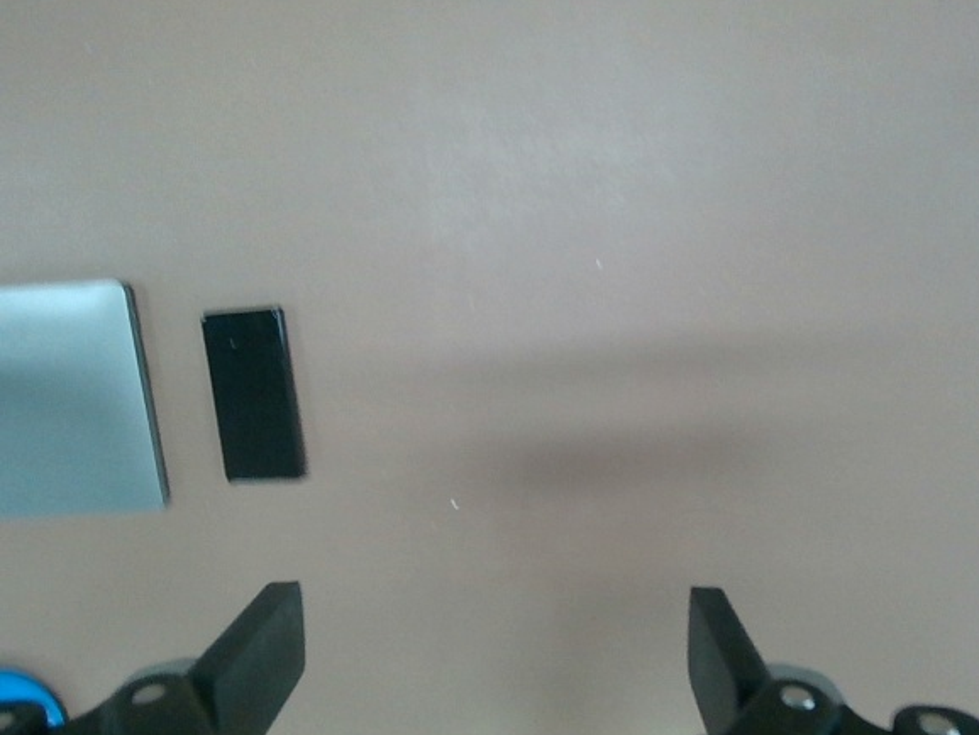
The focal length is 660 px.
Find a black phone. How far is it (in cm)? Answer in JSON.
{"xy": [246, 344], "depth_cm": 57.0}
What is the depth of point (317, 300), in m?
0.57
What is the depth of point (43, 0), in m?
0.53
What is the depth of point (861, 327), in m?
0.55
